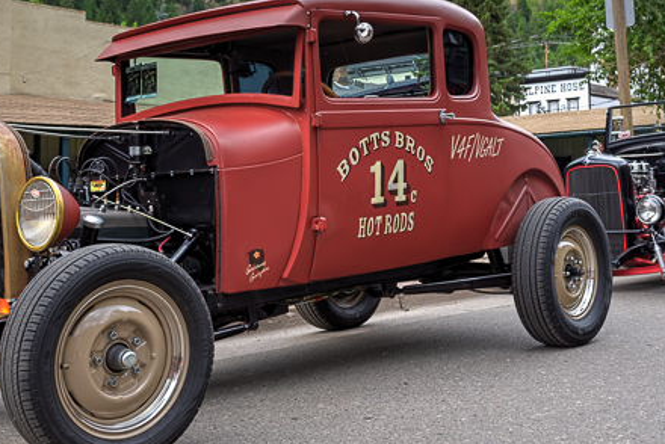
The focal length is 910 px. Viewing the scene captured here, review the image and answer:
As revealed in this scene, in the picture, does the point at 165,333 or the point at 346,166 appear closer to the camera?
the point at 165,333

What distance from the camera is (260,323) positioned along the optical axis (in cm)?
805

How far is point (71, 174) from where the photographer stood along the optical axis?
5.26 m

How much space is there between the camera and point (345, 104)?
5.18 meters

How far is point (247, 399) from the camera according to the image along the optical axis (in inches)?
206

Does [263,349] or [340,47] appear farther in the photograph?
[263,349]

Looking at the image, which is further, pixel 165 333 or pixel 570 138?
pixel 570 138

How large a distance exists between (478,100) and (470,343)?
5.98 ft

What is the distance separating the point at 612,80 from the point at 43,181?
17842mm

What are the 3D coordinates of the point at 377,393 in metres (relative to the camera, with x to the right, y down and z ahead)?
(0.25, 0.96, 5.23)

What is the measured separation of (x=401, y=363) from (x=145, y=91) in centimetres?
243

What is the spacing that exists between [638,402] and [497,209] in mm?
1877

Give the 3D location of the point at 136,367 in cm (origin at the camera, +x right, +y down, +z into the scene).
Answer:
(-84, 62, 398)

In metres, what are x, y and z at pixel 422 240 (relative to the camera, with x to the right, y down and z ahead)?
(0.56, 0.11, 5.70)

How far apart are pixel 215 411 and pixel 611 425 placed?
2020 mm

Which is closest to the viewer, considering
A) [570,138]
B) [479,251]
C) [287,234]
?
[287,234]

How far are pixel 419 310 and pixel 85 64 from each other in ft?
80.5

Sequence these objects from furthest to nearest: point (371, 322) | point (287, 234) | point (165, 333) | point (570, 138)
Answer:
1. point (570, 138)
2. point (371, 322)
3. point (287, 234)
4. point (165, 333)

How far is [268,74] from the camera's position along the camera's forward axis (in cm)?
527

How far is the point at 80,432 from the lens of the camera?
12.3 feet

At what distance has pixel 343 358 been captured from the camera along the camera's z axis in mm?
6345

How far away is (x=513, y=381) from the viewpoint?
17.7ft

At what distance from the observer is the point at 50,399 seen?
3633 mm
